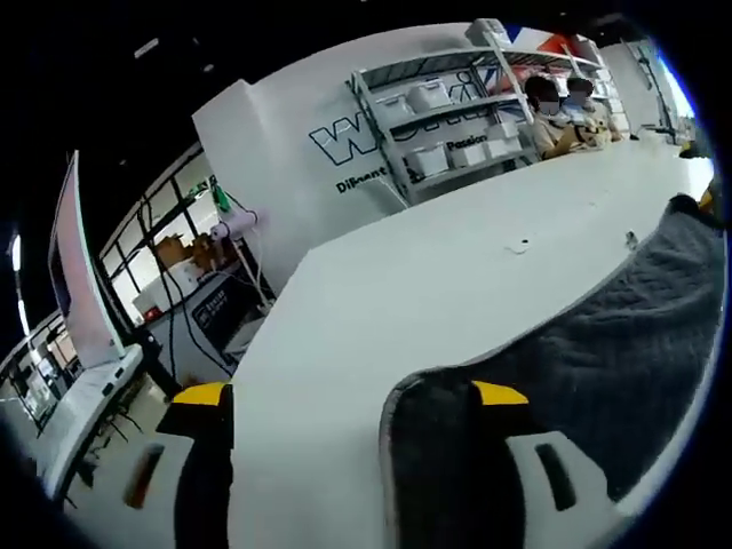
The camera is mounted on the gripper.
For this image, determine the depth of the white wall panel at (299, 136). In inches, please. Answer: Around 92.9 inches.
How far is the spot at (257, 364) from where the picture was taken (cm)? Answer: Approximately 32.5 centimeters.
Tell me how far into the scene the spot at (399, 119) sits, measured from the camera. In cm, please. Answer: Somewhere near 185.9 centimeters.
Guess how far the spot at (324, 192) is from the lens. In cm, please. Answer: It's 261.6 centimeters away.
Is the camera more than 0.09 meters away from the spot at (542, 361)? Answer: yep
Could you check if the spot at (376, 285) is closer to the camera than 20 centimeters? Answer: nope
